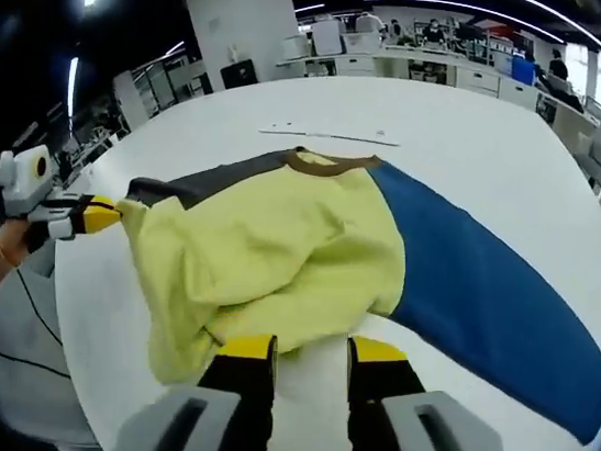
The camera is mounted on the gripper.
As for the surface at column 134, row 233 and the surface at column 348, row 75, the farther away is the surface at column 348, row 75.
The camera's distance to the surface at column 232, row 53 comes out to 2073 mm.
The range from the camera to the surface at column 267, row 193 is 294 mm.
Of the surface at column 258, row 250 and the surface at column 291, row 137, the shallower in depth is the surface at column 258, row 250.
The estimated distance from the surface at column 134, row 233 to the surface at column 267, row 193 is 169 mm.
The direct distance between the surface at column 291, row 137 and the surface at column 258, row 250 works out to 278 mm.
